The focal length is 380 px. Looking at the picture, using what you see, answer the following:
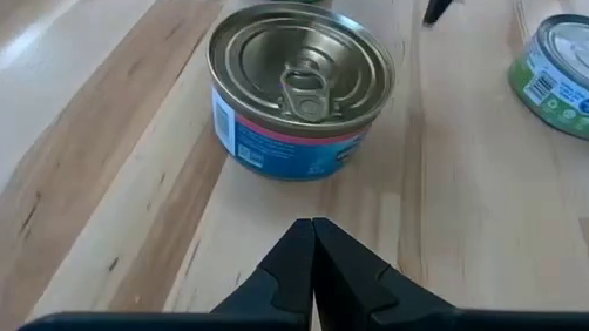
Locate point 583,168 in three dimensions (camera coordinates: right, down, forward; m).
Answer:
(0.167, 0.002, 0.223)

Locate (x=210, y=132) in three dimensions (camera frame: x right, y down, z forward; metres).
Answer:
(-0.043, -0.017, 0.194)

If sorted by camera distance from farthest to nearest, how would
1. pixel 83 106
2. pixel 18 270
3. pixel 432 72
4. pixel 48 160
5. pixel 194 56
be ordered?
pixel 432 72, pixel 194 56, pixel 83 106, pixel 48 160, pixel 18 270

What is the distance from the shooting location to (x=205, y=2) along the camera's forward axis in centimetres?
26.0

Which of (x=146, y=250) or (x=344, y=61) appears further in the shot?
(x=344, y=61)

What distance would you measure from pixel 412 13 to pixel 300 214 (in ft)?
0.664

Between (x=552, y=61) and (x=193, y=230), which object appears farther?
(x=552, y=61)

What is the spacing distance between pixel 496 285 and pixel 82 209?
0.604 feet

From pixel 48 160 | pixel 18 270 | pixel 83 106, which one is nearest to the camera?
pixel 18 270

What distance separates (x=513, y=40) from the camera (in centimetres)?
29.4

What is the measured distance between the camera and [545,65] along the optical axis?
0.759 feet

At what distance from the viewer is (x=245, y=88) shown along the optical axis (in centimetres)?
15.5

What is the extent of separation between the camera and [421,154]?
8.24 inches

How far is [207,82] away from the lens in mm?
215

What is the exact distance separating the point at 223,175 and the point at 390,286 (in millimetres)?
126

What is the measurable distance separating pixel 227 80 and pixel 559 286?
6.87 inches

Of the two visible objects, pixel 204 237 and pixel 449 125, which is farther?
pixel 449 125

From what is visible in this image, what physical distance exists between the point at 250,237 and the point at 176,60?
0.121 metres

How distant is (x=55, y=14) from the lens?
0.228 metres

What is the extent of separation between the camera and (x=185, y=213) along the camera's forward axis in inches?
6.52

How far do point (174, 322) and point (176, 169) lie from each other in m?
0.151

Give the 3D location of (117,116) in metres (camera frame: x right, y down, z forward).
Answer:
(-0.090, -0.025, 0.191)

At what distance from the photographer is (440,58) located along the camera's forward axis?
265mm
